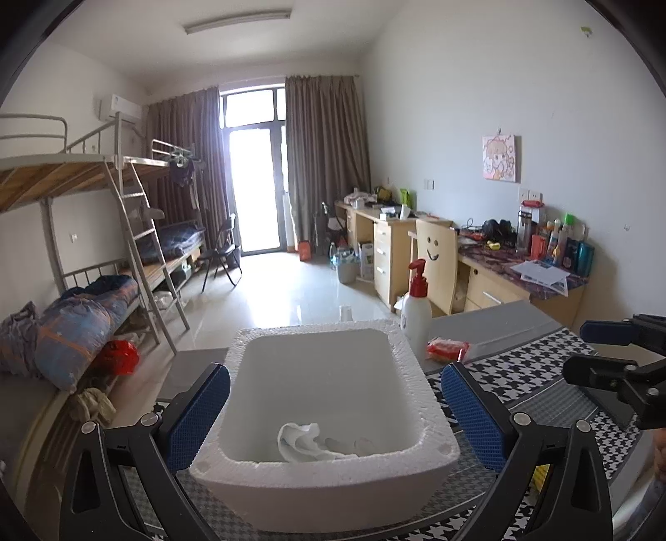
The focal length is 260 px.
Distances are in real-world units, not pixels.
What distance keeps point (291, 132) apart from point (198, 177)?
1.429 metres

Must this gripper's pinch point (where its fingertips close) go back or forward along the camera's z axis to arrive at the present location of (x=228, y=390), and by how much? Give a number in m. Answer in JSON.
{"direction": "back", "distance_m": 0.028}

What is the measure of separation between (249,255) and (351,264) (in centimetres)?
189.0

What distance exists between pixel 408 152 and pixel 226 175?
2.484m

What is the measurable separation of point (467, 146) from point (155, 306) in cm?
245.4

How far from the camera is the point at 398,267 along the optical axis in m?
1.901

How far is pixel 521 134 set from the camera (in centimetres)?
96.4

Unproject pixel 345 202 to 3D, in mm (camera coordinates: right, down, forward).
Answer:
(131, -1103, 3085)

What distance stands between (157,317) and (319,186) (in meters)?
2.798

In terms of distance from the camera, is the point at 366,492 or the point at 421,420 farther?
the point at 421,420

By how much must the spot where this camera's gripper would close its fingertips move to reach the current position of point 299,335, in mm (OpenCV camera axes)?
(-36, 12, 126)

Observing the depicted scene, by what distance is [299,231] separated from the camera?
3603 mm

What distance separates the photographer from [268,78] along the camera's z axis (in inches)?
106.10

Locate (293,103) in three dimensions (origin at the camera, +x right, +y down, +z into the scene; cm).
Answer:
(-58.4, -264.4, 290.8)

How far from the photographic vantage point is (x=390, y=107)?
2408 mm

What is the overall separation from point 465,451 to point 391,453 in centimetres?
21.7

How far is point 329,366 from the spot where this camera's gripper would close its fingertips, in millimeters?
146

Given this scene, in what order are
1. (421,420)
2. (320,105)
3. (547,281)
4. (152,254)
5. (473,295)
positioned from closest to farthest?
(421,420)
(547,281)
(473,295)
(152,254)
(320,105)

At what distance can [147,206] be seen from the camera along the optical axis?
1472mm

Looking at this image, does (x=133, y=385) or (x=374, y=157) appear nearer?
(x=133, y=385)

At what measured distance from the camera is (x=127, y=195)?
1.220 m

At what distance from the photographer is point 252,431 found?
201mm

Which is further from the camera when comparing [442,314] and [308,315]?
[308,315]

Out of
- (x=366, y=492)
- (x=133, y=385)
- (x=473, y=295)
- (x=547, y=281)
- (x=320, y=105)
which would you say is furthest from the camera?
(x=320, y=105)

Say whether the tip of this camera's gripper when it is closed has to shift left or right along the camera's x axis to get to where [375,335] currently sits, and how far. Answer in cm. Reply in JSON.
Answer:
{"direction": "right", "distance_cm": 4.2}

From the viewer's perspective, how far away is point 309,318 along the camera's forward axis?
6.836ft

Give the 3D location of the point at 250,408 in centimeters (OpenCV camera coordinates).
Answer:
(-7.8, 11.0, 21.1)
